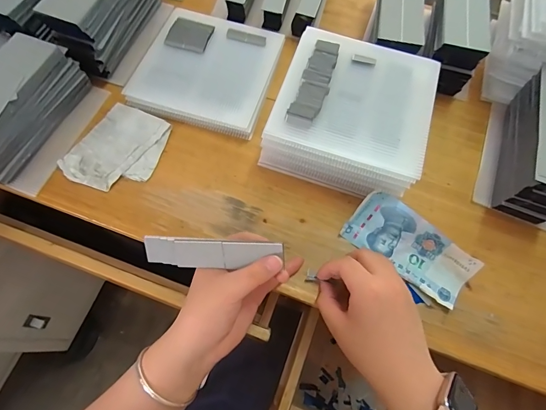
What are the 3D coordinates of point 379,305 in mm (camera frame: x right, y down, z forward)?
(86, 81, 279)

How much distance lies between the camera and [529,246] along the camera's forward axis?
392 mm

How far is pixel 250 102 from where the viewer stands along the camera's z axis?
0.415 m

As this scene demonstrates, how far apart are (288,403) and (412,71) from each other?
0.398 m

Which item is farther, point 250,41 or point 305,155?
point 250,41

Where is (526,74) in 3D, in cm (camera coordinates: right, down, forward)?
(31.6, -16.2, 42.7)

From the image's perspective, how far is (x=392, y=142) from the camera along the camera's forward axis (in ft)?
1.139

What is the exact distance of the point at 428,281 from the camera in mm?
361

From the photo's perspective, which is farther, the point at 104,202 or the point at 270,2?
the point at 270,2

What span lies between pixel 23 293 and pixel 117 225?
46.0cm

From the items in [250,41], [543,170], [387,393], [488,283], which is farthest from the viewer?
[250,41]

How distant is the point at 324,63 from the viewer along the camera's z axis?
0.372m

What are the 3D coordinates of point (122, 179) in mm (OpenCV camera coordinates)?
(-171, -29, 388)

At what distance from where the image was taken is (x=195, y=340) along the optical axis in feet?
0.914

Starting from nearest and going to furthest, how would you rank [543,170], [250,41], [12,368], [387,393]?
[387,393], [543,170], [250,41], [12,368]

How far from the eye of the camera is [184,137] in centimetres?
41.5

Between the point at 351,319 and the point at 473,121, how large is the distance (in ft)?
1.075

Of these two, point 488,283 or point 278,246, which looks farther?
point 488,283

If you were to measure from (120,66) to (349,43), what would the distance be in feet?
0.980

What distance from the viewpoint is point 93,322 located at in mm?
1013

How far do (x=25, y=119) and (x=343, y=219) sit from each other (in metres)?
0.361

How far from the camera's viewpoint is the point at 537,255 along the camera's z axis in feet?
1.273

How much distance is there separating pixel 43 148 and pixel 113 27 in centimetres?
17.0
